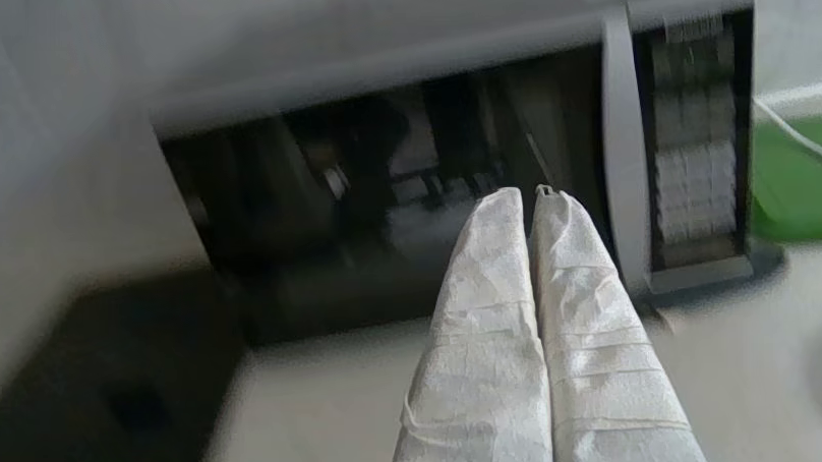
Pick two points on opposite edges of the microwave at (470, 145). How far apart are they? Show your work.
Actual size ≈ 47.1 cm
Edge pixels: (175, 180), (749, 113)
Size in pixels = √((749 − 175)² + (180 − 113)²) = 578 px
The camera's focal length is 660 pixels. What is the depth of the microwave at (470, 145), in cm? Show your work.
Depth = focal length × actual size / size in pixels = 660 × 47.1 / 578 = 53.8 cm
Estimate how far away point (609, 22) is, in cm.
49.2
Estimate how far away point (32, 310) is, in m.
0.92
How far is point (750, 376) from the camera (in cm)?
54.5
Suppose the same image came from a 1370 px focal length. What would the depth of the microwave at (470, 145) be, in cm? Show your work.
Depth = focal length × actual size / size in pixels = 1370 × 47.1 / 578 = 111.6 cm
